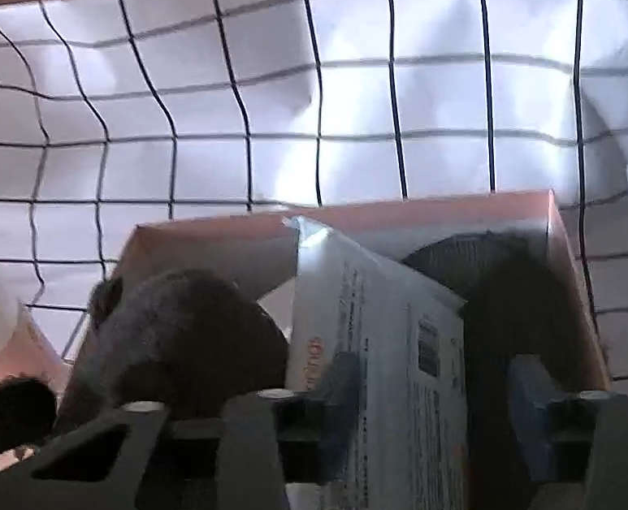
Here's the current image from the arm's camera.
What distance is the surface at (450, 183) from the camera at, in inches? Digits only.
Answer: 11.9
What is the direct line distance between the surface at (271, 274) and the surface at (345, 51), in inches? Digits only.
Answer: 4.5
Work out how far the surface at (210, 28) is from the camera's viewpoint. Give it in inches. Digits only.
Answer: 11.4
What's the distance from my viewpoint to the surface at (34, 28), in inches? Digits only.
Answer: 11.7
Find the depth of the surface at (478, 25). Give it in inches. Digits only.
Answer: 10.0
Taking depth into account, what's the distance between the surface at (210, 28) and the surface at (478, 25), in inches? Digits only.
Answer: 5.2
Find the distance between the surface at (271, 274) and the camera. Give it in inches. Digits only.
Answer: 10.6
